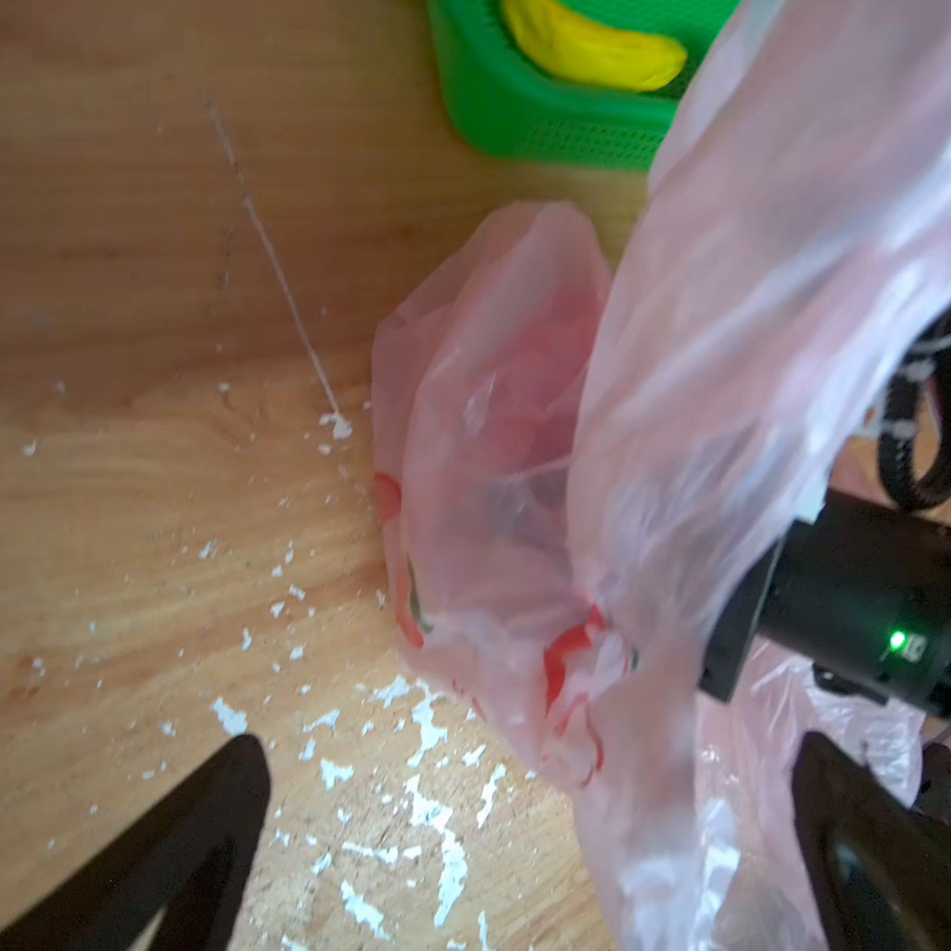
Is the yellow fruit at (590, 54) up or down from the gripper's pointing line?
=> up
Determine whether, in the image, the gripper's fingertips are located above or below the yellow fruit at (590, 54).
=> below
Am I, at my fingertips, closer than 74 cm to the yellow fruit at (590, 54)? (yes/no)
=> yes
